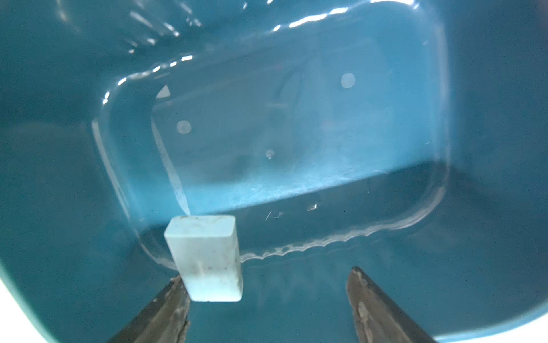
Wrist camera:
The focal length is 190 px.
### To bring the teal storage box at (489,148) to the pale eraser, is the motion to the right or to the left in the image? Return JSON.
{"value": "left"}

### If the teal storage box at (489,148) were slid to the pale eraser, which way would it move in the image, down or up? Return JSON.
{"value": "down"}

